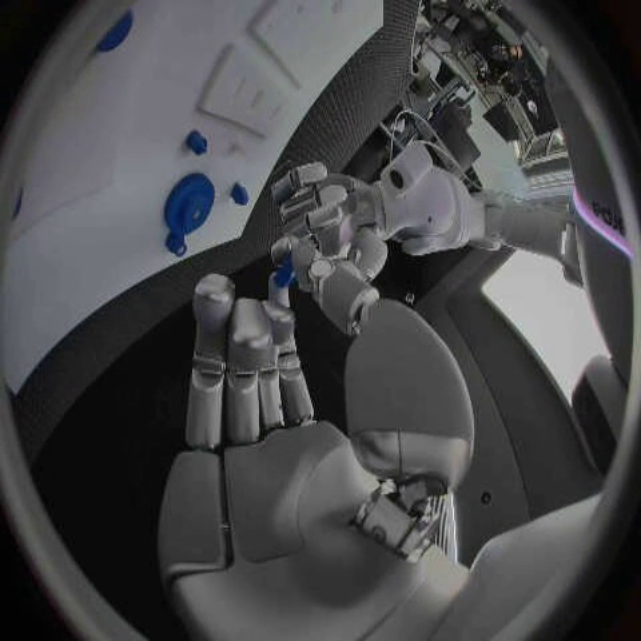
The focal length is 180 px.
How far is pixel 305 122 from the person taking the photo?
0.705 ft

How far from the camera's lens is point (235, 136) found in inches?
5.58

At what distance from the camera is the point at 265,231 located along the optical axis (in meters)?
0.426

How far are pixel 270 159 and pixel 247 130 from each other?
0.269ft

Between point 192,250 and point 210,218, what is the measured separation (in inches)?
1.80

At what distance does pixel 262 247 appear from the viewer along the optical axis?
0.494 m

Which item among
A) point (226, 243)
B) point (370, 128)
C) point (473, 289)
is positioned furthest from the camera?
point (473, 289)

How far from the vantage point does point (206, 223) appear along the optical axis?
0.205 m

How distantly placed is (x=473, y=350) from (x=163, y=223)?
245.3 cm

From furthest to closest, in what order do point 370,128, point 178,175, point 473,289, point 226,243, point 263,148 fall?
point 473,289, point 370,128, point 226,243, point 263,148, point 178,175

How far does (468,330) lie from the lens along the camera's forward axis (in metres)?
1.726

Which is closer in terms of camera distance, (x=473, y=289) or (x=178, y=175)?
(x=178, y=175)

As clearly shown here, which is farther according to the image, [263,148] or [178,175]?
[263,148]

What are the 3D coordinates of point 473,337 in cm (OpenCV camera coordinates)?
(186.4, 16.3, 162.9)

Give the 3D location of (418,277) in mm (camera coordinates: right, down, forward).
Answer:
(1814, -601, 2813)

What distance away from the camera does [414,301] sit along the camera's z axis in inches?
115.72

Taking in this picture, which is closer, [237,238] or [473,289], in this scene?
[237,238]

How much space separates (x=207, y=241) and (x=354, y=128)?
422 mm

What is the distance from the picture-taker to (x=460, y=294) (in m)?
2.065

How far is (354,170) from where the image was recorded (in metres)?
1.169

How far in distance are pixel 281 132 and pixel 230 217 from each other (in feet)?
0.413

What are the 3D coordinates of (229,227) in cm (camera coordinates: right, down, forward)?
(-14.2, -12.3, 26.4)

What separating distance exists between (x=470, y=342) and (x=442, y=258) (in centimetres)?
134.6
